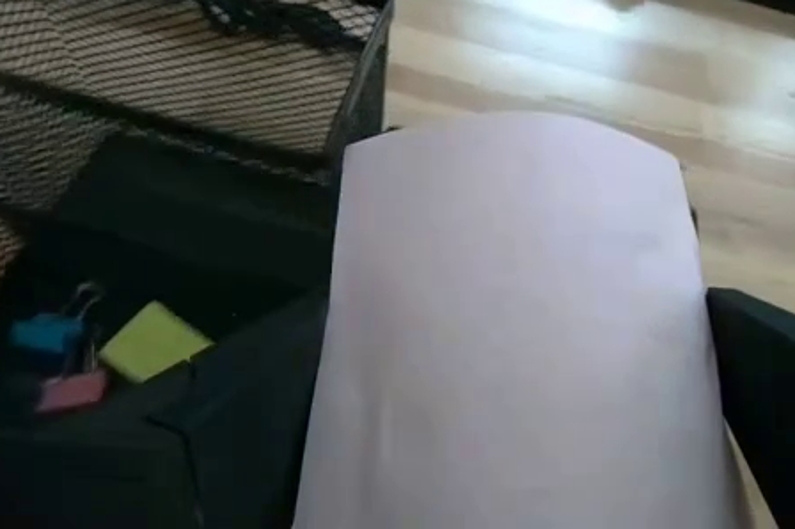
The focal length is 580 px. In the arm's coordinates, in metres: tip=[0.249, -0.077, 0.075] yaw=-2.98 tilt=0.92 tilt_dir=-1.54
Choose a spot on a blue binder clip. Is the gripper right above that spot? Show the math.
Blue binder clip: at (47, 334)
Spot straight below the gripper: (526, 310)
Gap right in the image ≈ -0.130 m
Gap up in the image ≈ 0.020 m (measured in the arm's xy plane; from this camera angle, the point appears below the landing spot)
Image right, in the arm's axes = (cos(yaw), sin(yaw)) = (cos(-2.98), sin(-2.98)) = (-0.987, -0.161)
Image up, in the arm's axes = (-sin(yaw), cos(yaw)) = (0.161, -0.987)
Move = gap right × image right + gap up × image up = -0.130 × (-0.987, -0.161) + 0.020 × (0.161, -0.987) = (0.132, 0.001) m
Goal = tip + move = (0.249, -0.077) + (0.132, 0.001) = (0.381, -0.076) m
Length of the move = √(0.132² + 0.001²) = 0.132 m
Lined up (within 0.02 m)? 0.132 ≥ 0.02, so no
